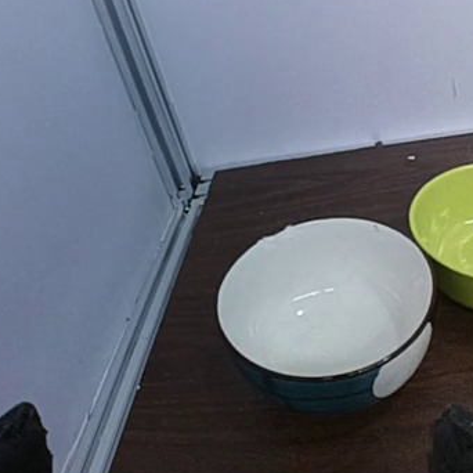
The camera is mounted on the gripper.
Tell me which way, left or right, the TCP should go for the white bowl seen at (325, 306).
Pretty sure it's right.
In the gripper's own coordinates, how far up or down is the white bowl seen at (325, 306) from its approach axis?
You'd move 83 mm down.
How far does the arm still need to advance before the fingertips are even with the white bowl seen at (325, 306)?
155 mm ahead.
